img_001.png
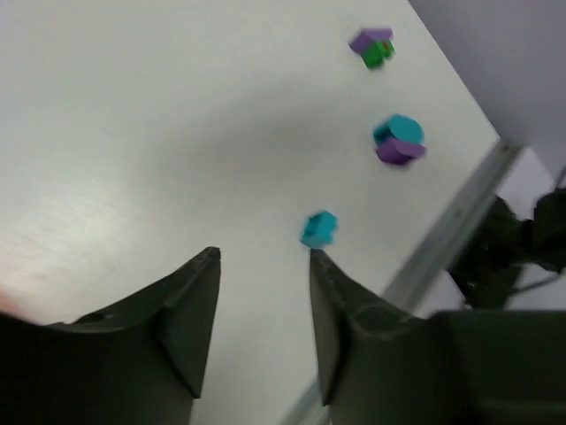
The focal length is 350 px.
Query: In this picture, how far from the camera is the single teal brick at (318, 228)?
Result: about 35 centimetres
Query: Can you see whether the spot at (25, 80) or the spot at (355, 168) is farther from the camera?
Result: the spot at (355, 168)
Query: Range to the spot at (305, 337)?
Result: about 35 centimetres
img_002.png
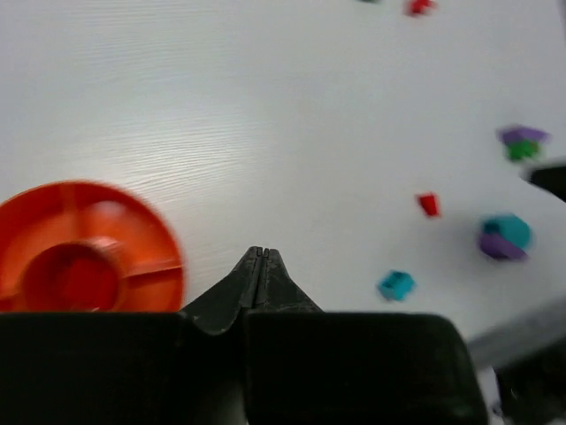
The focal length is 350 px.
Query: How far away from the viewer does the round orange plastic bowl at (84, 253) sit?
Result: about 25 centimetres
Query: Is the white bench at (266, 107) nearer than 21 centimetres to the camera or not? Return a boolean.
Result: false
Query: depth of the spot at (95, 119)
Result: about 34 centimetres
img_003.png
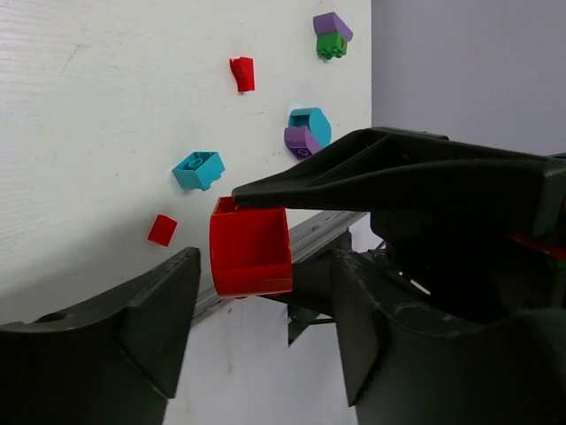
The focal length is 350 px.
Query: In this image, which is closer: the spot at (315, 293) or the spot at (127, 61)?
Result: the spot at (315, 293)
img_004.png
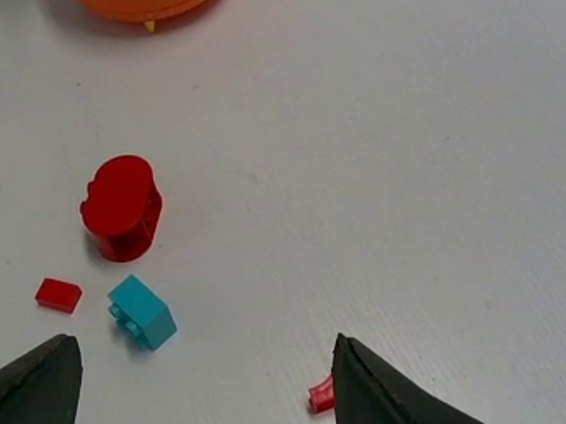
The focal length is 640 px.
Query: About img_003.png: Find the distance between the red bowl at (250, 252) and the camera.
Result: about 14 centimetres
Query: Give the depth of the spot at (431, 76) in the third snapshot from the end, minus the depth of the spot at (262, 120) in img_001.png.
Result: 9 centimetres
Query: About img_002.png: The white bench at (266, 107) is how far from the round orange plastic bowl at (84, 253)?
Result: about 25 centimetres
